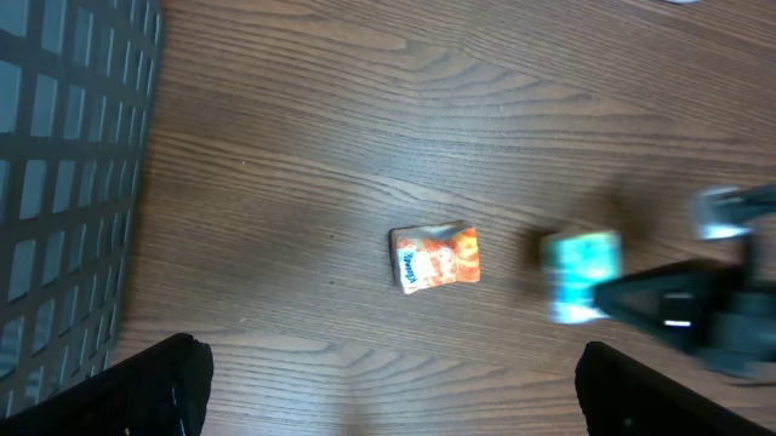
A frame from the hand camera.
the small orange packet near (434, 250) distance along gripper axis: 224 millimeters
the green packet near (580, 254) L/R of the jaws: Right
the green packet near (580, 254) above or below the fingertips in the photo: Above
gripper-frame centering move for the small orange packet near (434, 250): Right 38 millimeters / down 102 millimeters
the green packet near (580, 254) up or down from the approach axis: Down
